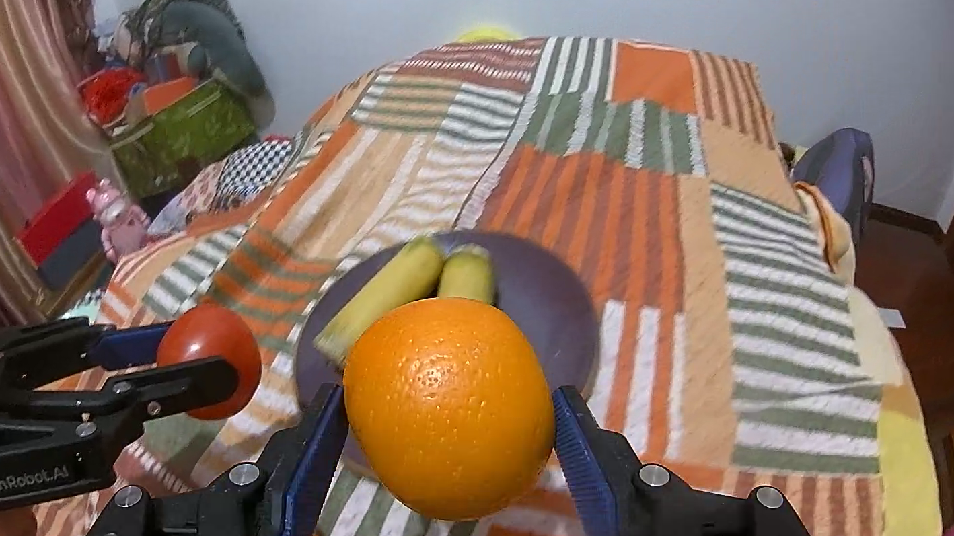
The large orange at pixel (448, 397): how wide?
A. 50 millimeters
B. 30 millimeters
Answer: A. 50 millimeters
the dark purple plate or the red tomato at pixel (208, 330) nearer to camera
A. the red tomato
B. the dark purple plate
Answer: A. the red tomato
